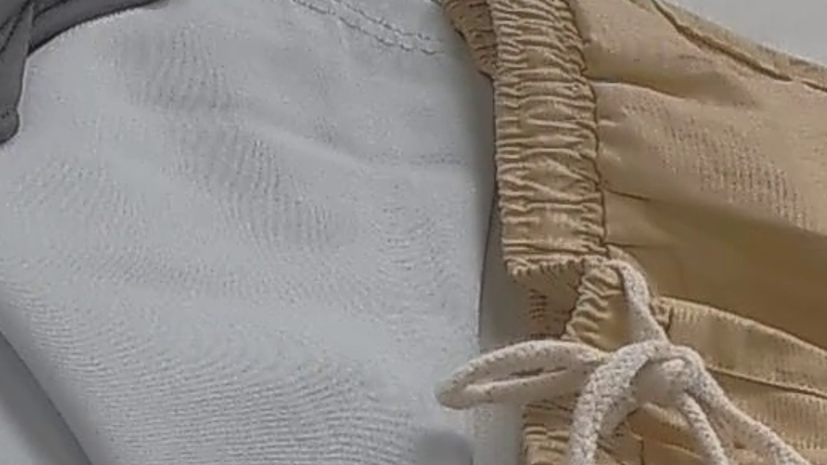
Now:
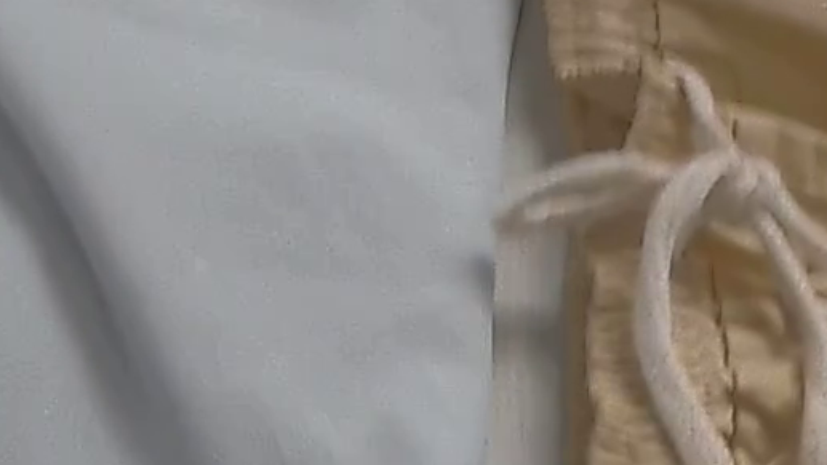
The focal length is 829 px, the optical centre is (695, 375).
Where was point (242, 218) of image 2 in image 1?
[243, 454]
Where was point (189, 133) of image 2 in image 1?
[194, 381]
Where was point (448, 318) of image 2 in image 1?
out of view
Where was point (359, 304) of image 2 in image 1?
out of view
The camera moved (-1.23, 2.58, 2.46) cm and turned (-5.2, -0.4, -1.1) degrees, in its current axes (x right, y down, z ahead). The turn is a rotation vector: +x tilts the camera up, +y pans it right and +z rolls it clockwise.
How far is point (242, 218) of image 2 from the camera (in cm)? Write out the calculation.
Match in image 1: (243, 454)
Lens distortion: too large to triangulate
Estimated depth ≈ 12.4 cm
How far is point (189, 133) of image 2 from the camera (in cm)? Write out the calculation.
Match in image 1: (194, 381)
Lens distortion: too large to triangulate
Estimated depth ≈ 12.0 cm
